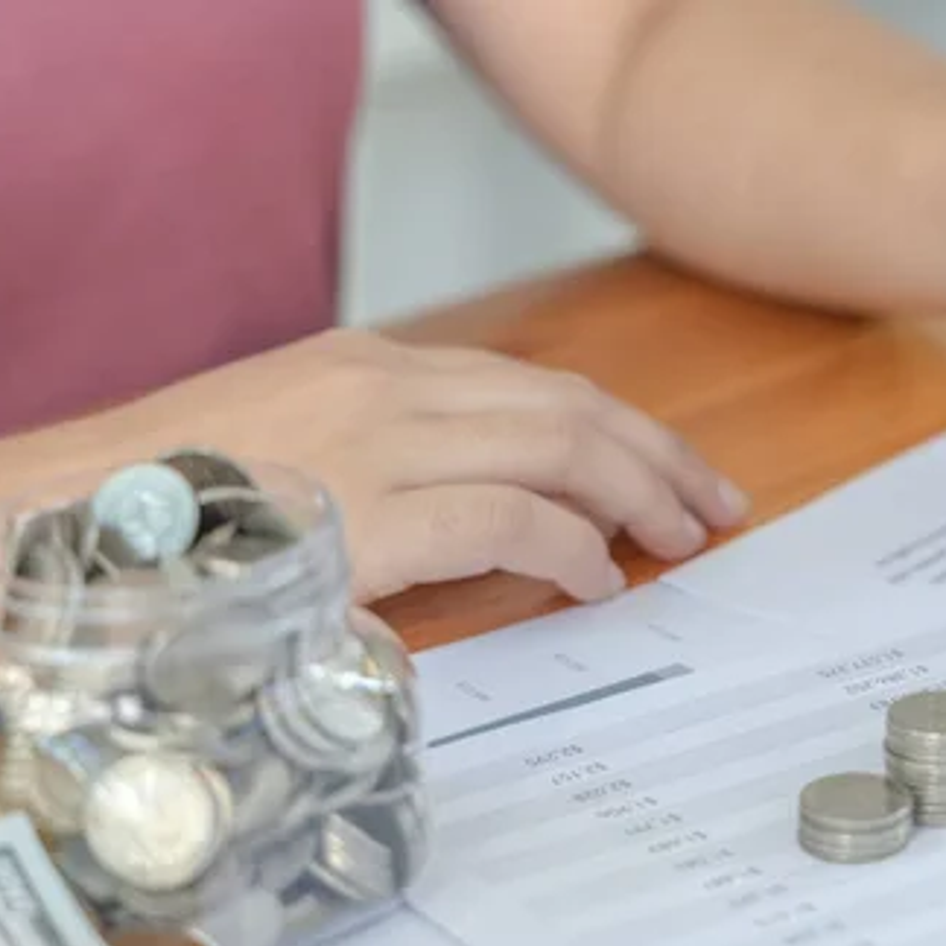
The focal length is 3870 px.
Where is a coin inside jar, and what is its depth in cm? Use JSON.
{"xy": [156, 818], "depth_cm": 63.8}
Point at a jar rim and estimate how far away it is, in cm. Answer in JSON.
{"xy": [86, 477], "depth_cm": 67.0}
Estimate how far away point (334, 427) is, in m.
0.81
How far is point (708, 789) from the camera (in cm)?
72.5
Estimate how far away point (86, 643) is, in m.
0.64
